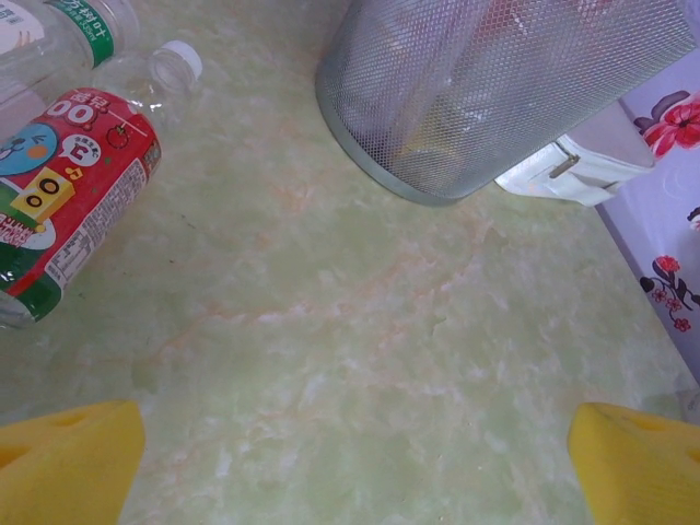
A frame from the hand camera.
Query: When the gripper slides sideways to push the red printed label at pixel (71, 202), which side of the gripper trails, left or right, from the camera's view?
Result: Right.
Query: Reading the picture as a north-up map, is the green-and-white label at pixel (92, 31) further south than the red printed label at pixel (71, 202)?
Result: No.
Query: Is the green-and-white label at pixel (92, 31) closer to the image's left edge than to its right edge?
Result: Yes.
